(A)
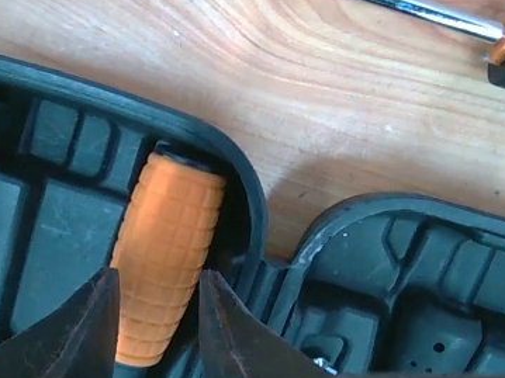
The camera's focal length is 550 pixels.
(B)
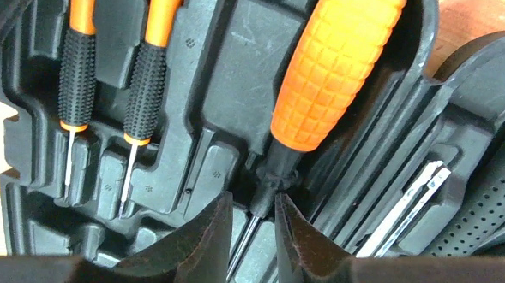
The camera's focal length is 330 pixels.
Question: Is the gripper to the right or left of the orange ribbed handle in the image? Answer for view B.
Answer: Left

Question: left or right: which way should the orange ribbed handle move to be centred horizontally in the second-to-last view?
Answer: Right

